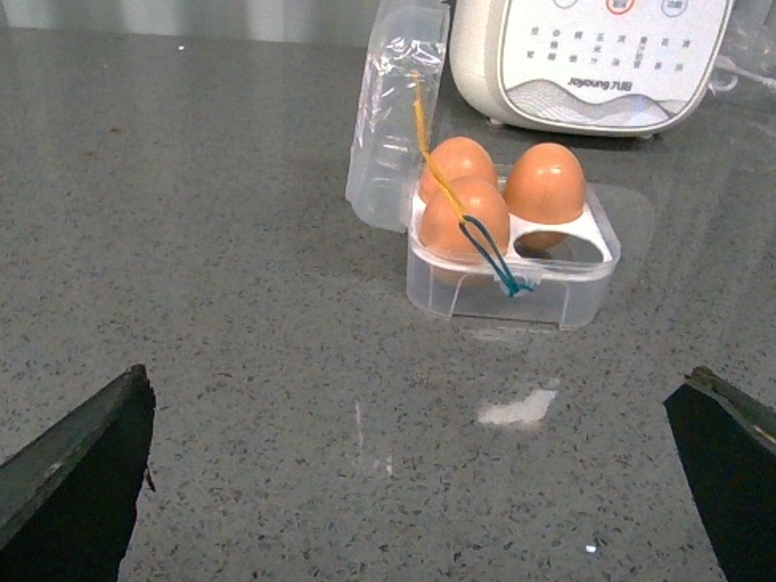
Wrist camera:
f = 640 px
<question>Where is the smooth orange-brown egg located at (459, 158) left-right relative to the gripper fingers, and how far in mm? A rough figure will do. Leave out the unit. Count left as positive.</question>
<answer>-44</answer>
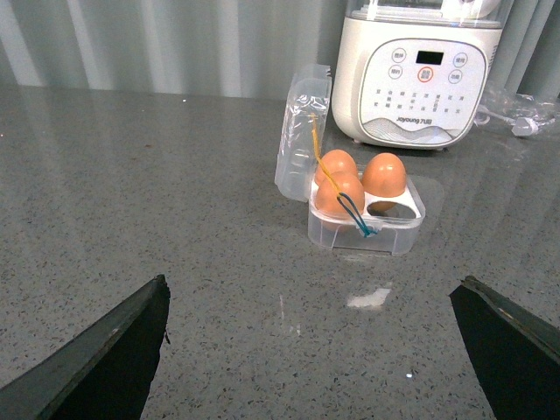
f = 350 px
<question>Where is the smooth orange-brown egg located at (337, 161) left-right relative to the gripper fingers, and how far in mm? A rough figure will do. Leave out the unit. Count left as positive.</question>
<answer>-44</answer>
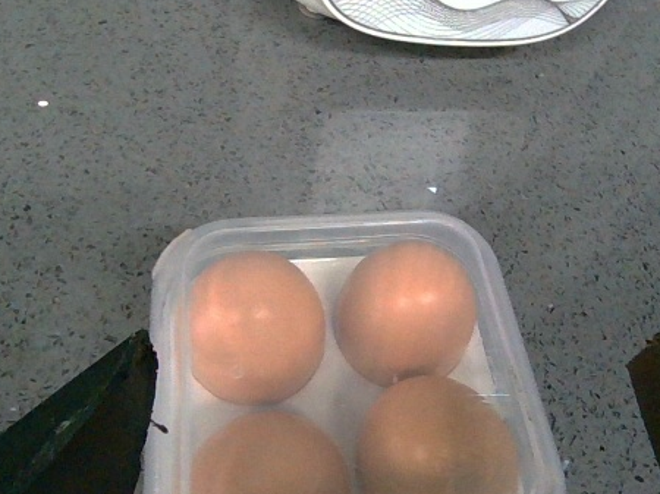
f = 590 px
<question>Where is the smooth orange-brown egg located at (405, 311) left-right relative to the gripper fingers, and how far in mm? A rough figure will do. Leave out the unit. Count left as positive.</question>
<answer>-8</answer>
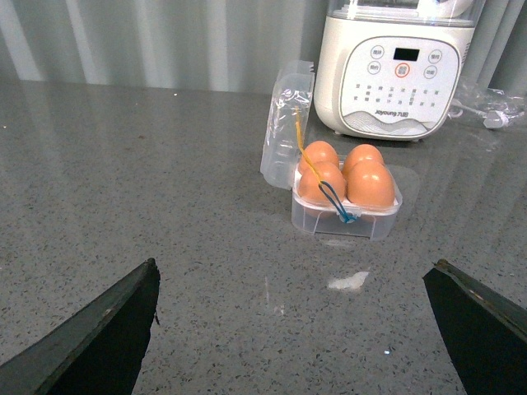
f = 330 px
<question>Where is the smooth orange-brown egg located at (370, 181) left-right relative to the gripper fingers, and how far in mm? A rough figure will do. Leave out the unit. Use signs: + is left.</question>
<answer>-85</answer>
